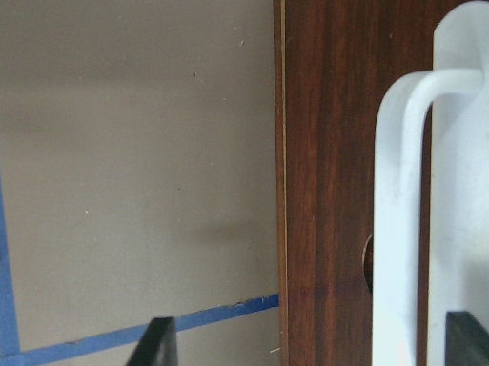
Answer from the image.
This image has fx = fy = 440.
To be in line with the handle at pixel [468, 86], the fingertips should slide 1.8 inches to the right.
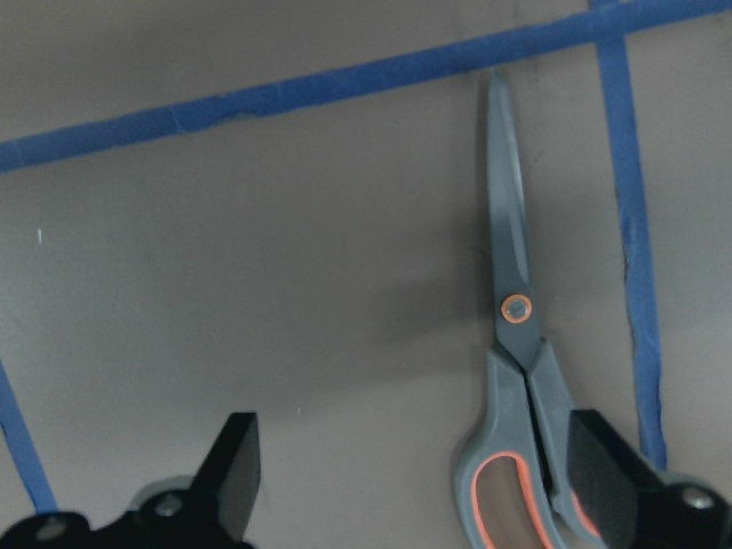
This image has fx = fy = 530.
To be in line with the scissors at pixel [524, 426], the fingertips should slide 1.7 inches to the right.
